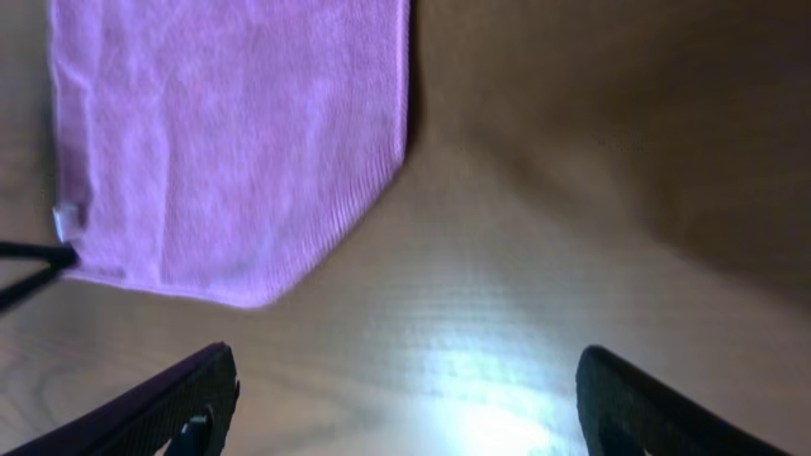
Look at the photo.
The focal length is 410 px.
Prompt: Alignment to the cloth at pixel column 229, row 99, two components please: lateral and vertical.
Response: 9.2 cm left / 4.2 cm up.

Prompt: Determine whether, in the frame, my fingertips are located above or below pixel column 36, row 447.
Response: Above.

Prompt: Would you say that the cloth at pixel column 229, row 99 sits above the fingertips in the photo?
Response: Yes.

